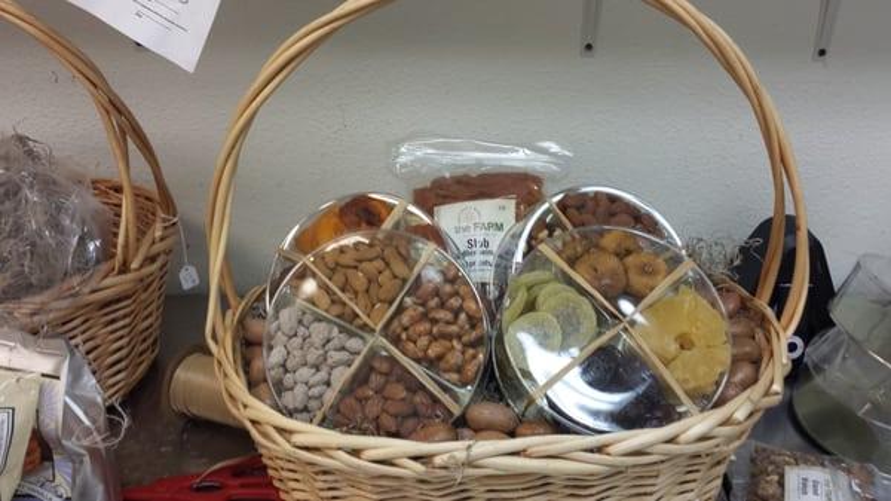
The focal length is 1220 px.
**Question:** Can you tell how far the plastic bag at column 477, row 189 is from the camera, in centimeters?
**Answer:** It's about 112.0 centimeters away.

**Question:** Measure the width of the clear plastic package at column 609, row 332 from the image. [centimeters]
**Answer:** I'd say 17.9 centimeters.

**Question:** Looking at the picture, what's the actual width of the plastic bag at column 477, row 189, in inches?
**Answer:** It measures about 5.4 inches.

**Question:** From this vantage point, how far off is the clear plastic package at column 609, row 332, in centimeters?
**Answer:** Maybe 94.7 centimeters.

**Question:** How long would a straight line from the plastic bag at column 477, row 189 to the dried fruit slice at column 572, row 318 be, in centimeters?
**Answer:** Looks like 21.2 centimeters.

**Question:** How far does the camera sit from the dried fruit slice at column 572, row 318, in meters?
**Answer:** It's 0.953 meters away.

